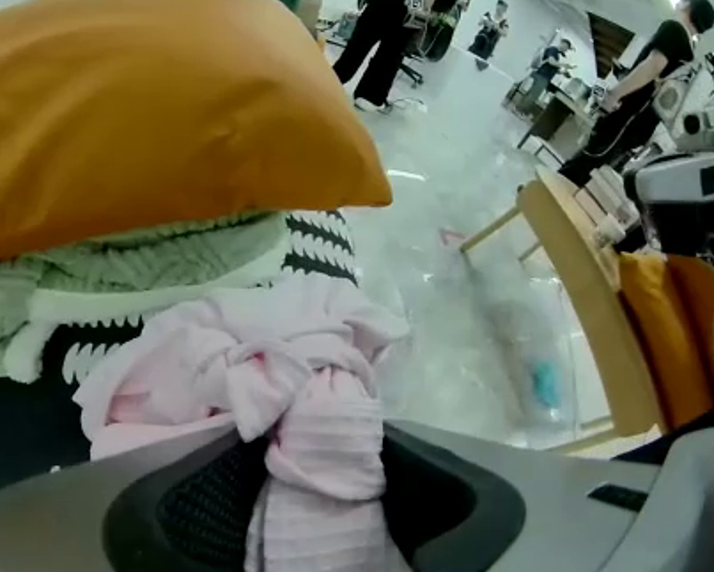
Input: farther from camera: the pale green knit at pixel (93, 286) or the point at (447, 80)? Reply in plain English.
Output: When the pale green knit at pixel (93, 286) and the point at (447, 80) are compared by camera distance, the farther is the point at (447, 80).
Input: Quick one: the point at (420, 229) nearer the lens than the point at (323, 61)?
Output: No.
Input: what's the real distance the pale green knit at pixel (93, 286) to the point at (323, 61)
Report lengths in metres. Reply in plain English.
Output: In the real scene, the pale green knit at pixel (93, 286) and the point at (323, 61) are separated by 0.336 m, point to point.
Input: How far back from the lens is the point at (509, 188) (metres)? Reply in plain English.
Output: The point at (509, 188) is at a depth of 1.819 m.
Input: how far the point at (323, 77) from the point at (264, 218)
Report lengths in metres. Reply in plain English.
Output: The segment joining the point at (323, 77) and the point at (264, 218) has a length of 0.164 m.
